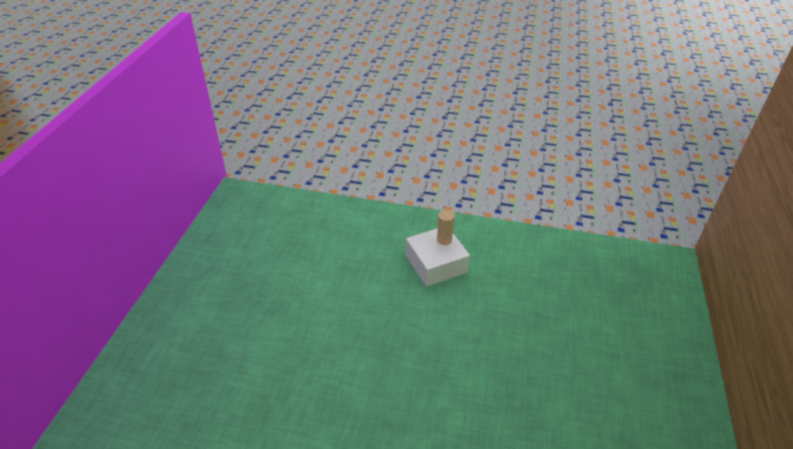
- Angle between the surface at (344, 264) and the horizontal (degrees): 0
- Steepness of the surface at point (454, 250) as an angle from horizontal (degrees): 0
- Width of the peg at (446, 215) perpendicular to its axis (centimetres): 3
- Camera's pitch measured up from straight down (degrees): 48
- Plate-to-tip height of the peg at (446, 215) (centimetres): 6
